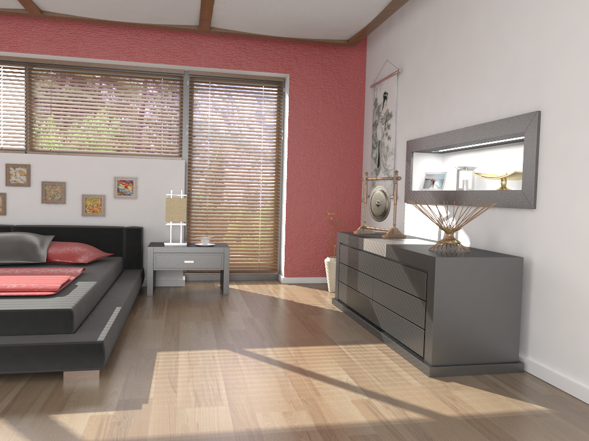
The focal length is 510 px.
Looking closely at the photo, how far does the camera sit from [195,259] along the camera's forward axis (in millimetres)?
4448

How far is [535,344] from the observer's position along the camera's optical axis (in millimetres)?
2655

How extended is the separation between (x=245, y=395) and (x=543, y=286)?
5.21 feet

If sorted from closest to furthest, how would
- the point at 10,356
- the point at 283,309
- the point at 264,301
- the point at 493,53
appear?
the point at 10,356 → the point at 493,53 → the point at 283,309 → the point at 264,301

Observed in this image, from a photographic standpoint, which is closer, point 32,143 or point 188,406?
point 188,406

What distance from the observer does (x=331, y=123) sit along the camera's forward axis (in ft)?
17.0

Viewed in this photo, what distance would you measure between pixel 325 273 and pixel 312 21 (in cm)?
244

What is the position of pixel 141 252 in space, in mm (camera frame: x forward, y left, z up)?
(4593, 1380, -287)

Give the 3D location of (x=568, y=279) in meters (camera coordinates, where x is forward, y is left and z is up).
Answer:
(2.43, -1.31, -0.28)

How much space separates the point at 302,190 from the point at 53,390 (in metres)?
3.30

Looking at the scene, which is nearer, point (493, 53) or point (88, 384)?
point (88, 384)

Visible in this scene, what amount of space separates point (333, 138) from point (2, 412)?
12.7 feet

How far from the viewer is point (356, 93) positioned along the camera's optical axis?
5230mm

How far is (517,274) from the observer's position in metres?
2.66

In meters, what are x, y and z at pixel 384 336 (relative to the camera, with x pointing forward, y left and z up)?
(3.14, -0.55, -0.71)

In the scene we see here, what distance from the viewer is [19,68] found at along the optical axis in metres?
4.73

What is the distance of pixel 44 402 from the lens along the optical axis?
2.14 meters

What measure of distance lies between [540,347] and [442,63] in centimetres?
208

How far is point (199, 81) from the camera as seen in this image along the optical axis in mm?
5082

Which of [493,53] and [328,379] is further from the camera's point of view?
[493,53]

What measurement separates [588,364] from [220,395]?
1.66 metres

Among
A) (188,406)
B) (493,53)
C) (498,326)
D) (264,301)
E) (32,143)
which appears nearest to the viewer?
(188,406)

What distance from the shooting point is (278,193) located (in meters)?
5.30
